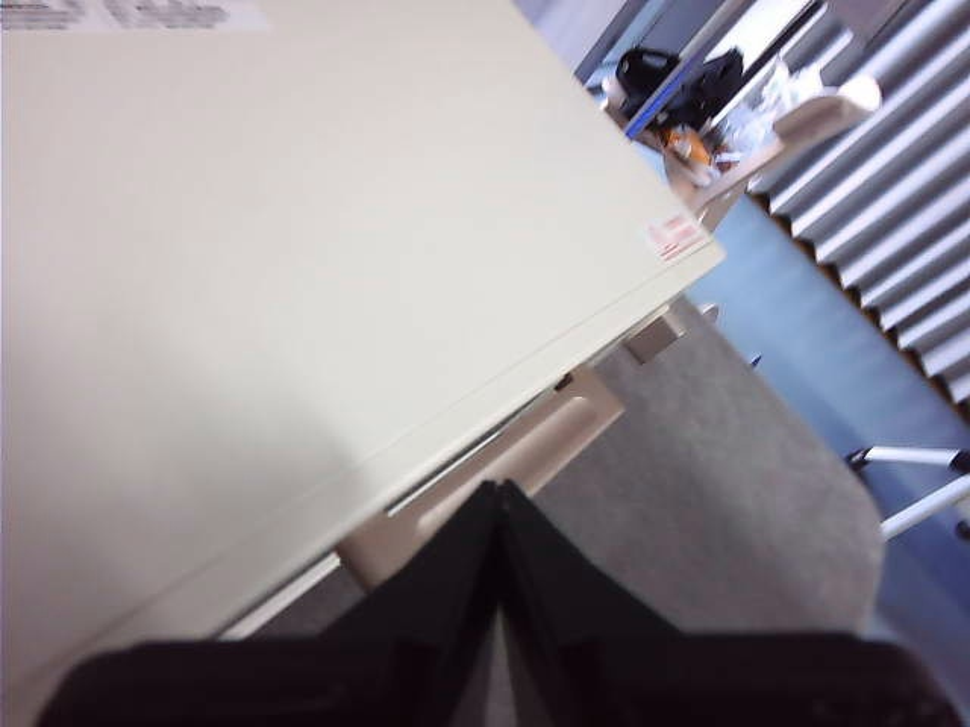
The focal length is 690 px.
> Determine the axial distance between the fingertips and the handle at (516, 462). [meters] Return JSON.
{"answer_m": 0.102}
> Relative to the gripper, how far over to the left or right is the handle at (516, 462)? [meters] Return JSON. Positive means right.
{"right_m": 0.006}
